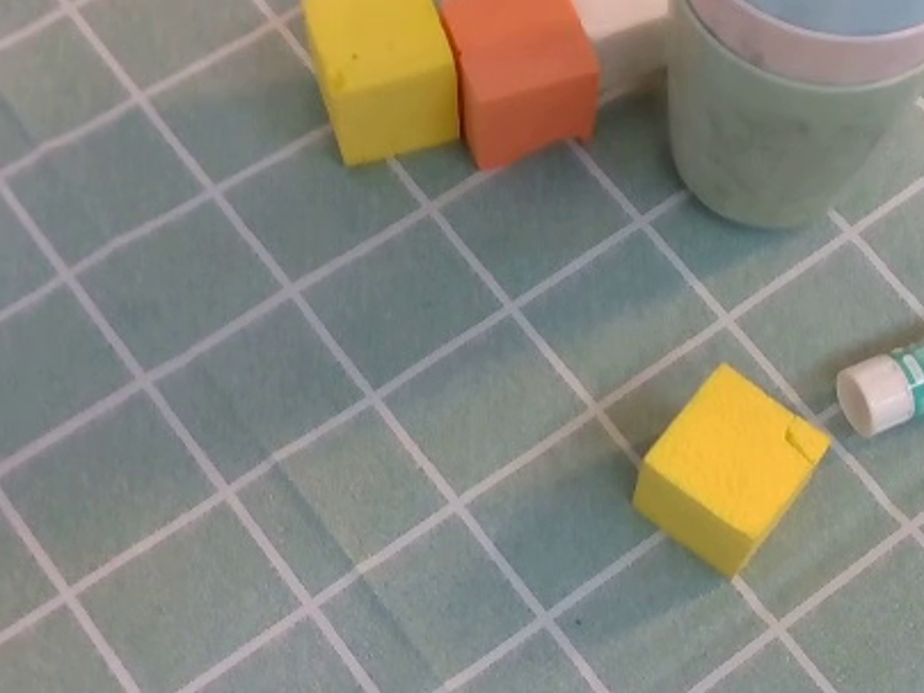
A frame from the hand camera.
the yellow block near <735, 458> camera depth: 14 inches.
